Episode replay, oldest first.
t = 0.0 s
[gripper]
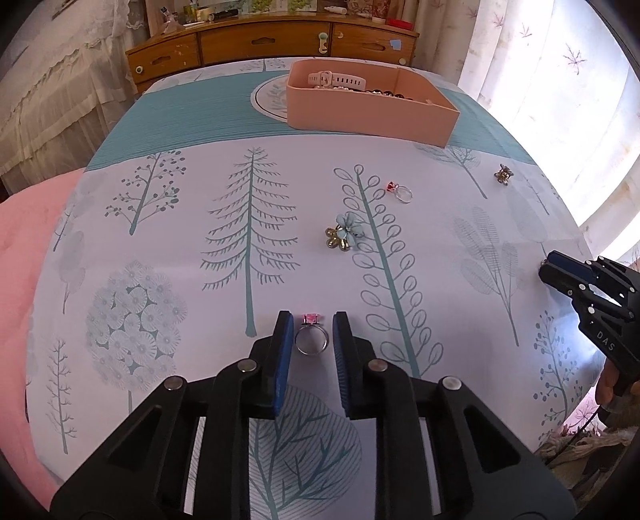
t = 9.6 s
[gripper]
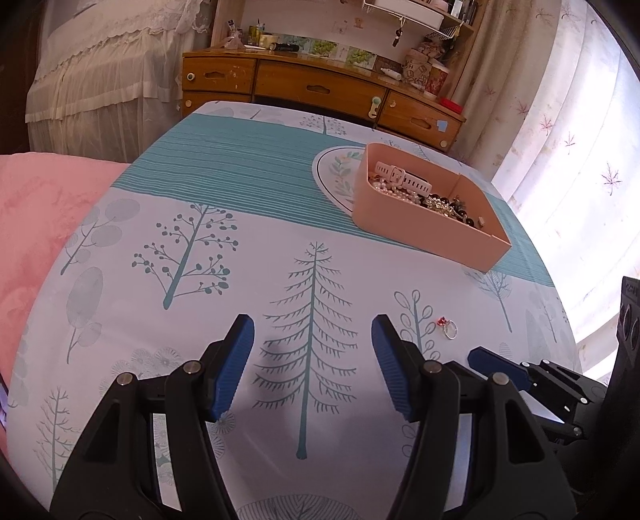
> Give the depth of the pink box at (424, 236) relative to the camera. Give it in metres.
Maybe 0.218 metres.
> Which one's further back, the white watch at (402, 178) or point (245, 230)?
The white watch at (402, 178) is more distant.
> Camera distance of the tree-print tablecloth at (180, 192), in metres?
Close to 0.212 metres.
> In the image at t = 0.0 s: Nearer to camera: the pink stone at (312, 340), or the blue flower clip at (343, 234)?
I'd say the pink stone.
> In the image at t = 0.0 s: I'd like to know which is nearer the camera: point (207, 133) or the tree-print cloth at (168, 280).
That's the tree-print cloth at (168, 280).
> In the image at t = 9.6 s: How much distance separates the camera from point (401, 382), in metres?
Estimated at 0.074 metres.
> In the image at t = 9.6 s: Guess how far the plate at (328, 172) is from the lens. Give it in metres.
It's about 0.287 metres away.
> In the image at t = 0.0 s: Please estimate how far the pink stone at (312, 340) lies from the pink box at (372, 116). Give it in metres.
Close to 0.202 metres.
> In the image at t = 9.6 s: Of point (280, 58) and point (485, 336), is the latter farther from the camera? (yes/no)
No
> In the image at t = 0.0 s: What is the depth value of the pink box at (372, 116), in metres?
I'd estimate 0.206 metres.
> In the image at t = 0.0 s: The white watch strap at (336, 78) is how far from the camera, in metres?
The depth is 0.222 metres.
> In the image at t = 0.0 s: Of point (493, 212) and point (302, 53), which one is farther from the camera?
Point (302, 53), by depth.
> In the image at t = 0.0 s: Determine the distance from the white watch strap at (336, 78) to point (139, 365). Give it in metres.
About 0.309 metres apart.
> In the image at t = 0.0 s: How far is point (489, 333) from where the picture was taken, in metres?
Approximately 0.125 metres.
